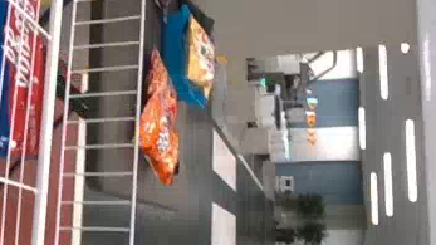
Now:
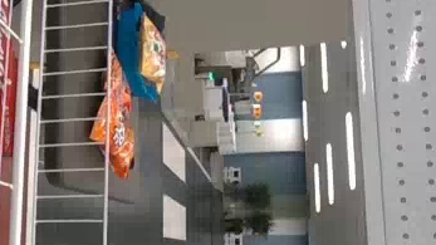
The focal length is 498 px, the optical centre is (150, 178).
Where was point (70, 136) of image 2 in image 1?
[111, 137]
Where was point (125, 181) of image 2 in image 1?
[168, 187]
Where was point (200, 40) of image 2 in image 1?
[250, 44]
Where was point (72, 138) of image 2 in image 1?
[112, 140]
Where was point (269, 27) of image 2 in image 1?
[324, 29]
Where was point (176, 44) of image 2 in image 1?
[226, 48]
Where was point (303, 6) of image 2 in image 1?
[360, 7]
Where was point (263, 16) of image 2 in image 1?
[317, 18]
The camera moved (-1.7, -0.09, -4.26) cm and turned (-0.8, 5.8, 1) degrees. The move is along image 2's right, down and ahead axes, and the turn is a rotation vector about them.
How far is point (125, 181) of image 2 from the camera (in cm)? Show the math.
Match in image 1: (168, 187)
Lens distortion: small
Without the rotation = (168, 187) rotated by (0.8, -5.8, -1) degrees = (118, 180)
Shift in x = 118 - 125 = -7 px, too small to triangulate
Depth by eye ~ 160.5 cm
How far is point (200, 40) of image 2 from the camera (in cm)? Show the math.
Match in image 1: (250, 44)
Lens distortion: small
Without the rotation = (250, 44) rotated by (0.8, -5.8, -1) degrees = (196, 37)
Shift in x = 196 - 200 = -4 px, too small to triangulate
Depth by eye ~ 219.6 cm
